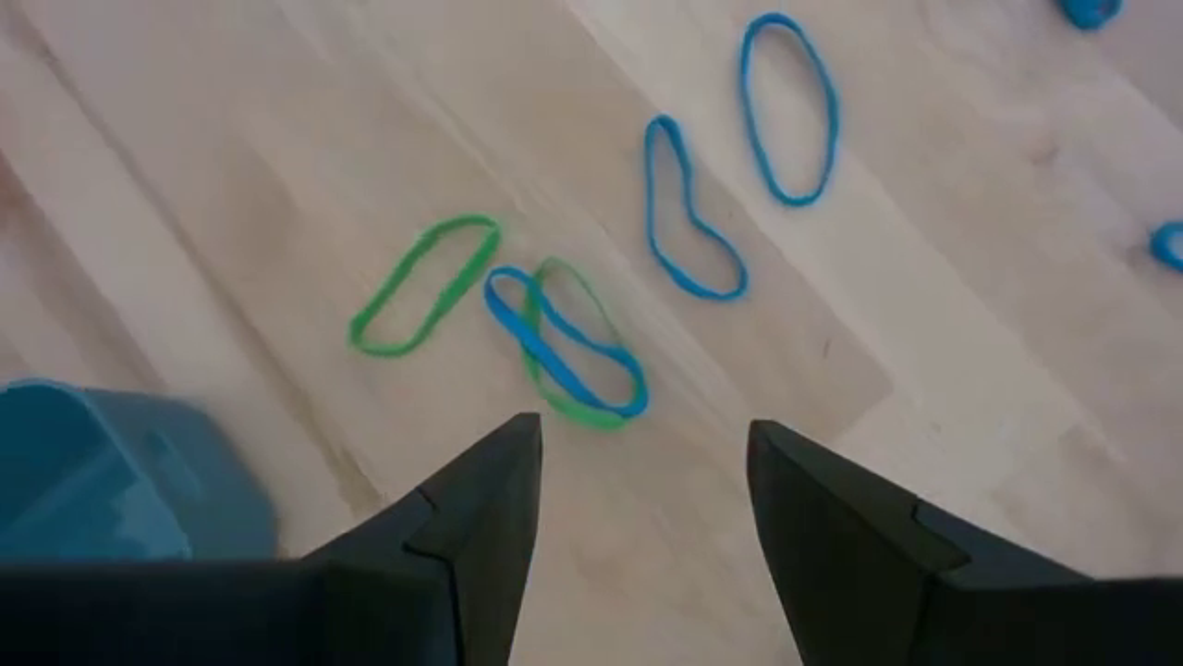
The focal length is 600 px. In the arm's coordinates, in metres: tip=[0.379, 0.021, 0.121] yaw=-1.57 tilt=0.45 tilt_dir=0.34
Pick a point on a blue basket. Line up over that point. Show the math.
Blue basket: at (84, 456)
Where the gripper would land: (671, 403)
Gap right in the image ≈ -0.242 m
Gap up in the image ≈ -0.022 m
Image right, in the arm's axes = (cos(yaw), sin(yaw)) = (cos(-1.57), sin(-1.57)) = (0.001, -1.000)
Image up, in the arm's axes = (-sin(yaw), cos(yaw)) = (1.000, 0.001)
Move = gap right × image right + gap up × image up = -0.242 × (0.001, -1.000) + (-0.022) × (1.000, 0.001) = (-0.022, 0.242) m
Target = tip + move = (0.379, 0.021) + (-0.022, 0.242) = (0.357, 0.263) m
Distance to move = √((-0.022)² + 0.242²) = 0.243 m
Lined up already (within 0.02 m)? 0.243 ≥ 0.02, so no
